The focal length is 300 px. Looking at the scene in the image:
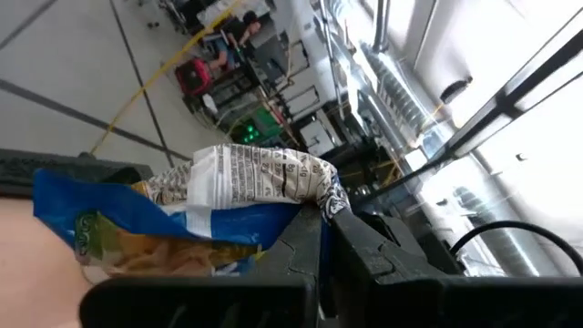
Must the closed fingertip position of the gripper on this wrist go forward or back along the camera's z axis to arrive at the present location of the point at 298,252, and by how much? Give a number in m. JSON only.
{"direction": "back", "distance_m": 0.043}

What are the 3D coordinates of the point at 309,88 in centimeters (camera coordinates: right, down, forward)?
(24.6, -124.8, 472.3)

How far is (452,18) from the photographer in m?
2.97

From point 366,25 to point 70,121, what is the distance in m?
3.92

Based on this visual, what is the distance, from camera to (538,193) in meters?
2.88

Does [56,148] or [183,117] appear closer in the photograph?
[56,148]

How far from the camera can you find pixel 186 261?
11.5cm

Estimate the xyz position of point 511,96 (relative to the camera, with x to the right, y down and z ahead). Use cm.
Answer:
(127.3, -41.4, 170.8)

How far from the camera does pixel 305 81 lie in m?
4.72

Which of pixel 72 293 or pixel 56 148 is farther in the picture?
pixel 56 148

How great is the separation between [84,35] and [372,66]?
11.584 ft

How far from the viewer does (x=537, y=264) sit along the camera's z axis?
3.25 meters

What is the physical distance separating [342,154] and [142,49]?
121.89 inches

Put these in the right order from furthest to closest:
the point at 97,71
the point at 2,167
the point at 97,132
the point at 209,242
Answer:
the point at 97,71, the point at 97,132, the point at 2,167, the point at 209,242

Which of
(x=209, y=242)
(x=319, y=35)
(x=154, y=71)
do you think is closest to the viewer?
(x=209, y=242)

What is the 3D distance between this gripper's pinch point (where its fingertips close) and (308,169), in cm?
1.9

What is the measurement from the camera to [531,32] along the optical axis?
2.26 meters

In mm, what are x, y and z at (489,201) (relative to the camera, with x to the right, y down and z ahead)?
(2331, 416, 3484)

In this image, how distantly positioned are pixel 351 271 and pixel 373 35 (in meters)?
4.70

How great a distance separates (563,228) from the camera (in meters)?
2.81

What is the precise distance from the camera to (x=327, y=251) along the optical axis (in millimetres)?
90

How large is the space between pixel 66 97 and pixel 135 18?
2238 millimetres

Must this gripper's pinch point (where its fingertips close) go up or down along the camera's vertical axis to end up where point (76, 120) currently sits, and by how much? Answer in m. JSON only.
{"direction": "up", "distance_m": 0.297}

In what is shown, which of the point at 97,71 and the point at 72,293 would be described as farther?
the point at 97,71

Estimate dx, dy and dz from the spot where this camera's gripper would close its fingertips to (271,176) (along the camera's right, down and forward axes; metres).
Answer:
(-0.019, -0.015, 0.003)

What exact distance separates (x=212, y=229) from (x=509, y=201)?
4.08 meters

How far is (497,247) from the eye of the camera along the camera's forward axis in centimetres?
352.6
